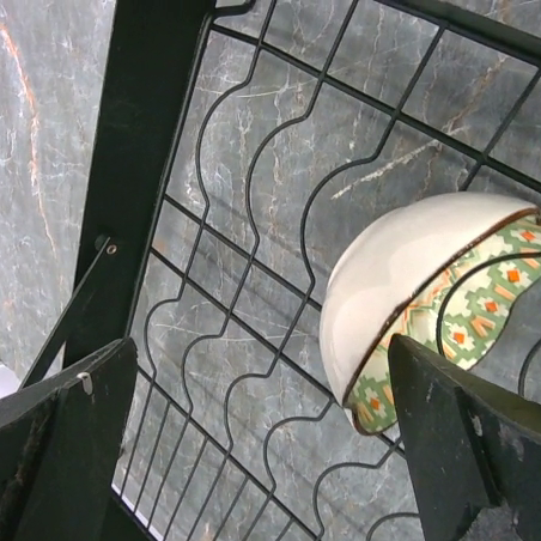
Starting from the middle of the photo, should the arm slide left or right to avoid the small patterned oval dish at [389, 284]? left
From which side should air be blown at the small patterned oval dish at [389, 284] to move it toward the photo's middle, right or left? right
